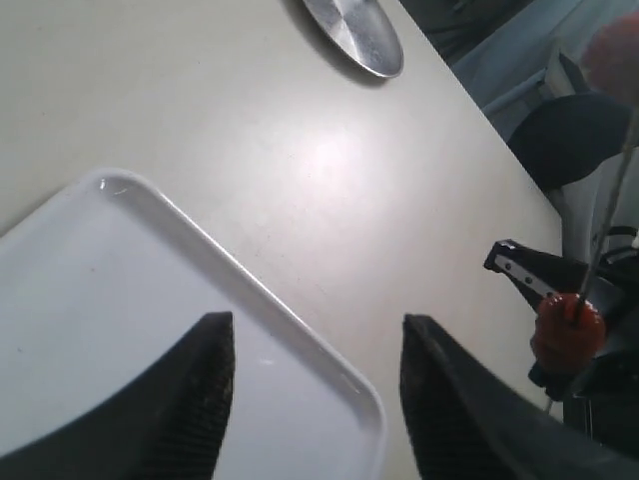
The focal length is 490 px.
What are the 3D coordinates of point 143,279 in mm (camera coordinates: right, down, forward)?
(-99, 35, 281)

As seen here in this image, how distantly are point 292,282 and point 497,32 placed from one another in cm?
187.9

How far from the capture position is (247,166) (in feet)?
1.26

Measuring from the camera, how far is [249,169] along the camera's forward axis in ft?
1.26

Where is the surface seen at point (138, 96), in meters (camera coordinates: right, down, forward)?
(-0.124, -0.083, 0.341)

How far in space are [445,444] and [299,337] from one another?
0.26 meters

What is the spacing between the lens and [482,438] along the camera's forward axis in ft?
0.23

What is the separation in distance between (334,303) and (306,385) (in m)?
0.07

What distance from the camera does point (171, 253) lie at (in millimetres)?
300

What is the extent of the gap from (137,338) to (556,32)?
74.97 inches

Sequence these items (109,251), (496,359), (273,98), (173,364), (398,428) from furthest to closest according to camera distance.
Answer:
(496,359), (273,98), (398,428), (109,251), (173,364)

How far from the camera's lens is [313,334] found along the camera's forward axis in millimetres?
342

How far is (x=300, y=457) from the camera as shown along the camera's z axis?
0.982 ft

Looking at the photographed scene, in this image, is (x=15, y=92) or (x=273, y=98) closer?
(x=15, y=92)

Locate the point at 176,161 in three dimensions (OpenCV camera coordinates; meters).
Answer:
(-0.097, -0.038, 0.338)

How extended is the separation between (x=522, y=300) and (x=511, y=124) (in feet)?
4.15

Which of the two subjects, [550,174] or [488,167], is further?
[550,174]

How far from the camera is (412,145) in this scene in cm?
60.2

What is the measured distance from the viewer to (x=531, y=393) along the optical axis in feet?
1.74

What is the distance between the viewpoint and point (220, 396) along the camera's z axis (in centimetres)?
10.5

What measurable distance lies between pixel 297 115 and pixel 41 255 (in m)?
0.27

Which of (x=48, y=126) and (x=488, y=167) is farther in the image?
(x=488, y=167)

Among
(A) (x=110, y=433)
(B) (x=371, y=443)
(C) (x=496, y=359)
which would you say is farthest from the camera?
(C) (x=496, y=359)
